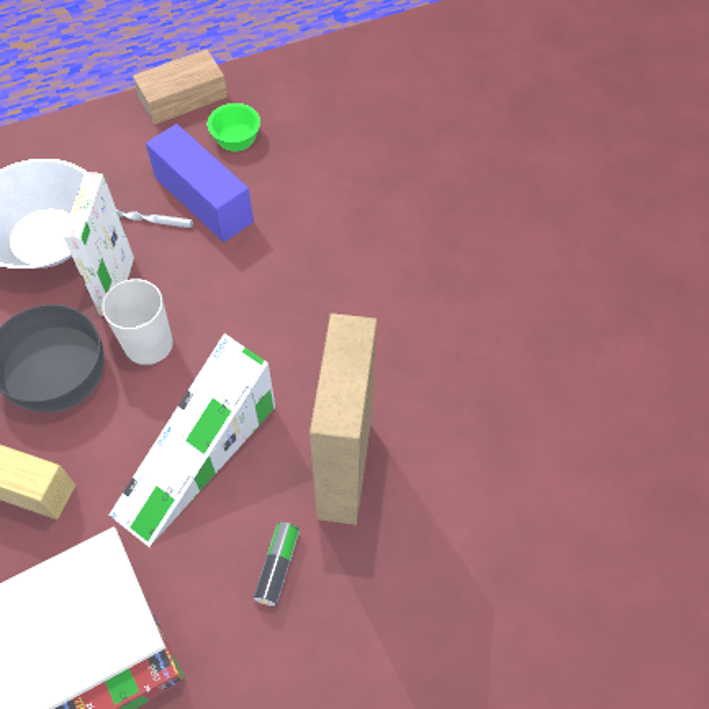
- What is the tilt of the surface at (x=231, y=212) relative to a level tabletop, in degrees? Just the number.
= 89
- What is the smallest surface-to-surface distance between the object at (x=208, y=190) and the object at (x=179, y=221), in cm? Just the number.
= 0.8
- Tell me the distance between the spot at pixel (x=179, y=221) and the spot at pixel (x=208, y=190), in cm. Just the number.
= 5.9
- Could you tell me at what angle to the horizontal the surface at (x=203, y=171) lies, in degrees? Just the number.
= 0
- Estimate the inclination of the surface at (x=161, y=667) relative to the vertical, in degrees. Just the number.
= 90
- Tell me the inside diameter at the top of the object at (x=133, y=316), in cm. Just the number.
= 5.3
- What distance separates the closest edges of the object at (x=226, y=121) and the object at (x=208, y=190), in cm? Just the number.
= 3.4
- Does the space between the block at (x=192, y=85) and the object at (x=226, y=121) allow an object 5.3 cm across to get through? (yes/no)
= no
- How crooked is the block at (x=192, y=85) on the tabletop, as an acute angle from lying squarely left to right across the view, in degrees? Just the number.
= 28
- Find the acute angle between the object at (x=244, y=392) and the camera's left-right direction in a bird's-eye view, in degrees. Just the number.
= 53
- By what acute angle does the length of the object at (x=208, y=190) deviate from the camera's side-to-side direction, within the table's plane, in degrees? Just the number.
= 47
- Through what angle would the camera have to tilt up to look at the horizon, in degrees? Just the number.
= 59
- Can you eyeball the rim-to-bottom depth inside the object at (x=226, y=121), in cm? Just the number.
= 1.8
